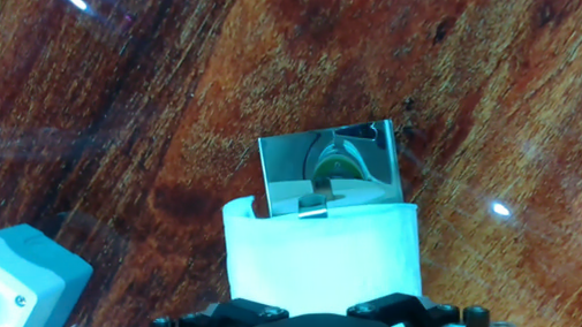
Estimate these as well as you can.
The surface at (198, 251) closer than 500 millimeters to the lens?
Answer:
Yes
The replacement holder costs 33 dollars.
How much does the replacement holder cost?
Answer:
The replacement holder costs 33 dollars.
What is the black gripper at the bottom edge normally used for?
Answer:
Grasping and holding objects.
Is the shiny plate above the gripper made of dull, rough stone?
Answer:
No, it's smooth and mirror-like.
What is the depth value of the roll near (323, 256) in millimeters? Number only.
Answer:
277
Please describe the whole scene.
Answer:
A shiny, reflective plate and a pale, curved white item lie on a glossy brown wooden surface, just above a black gripper. A white block-shaped object sits in the lower left corner. Bright spots of light reflect off the wood.
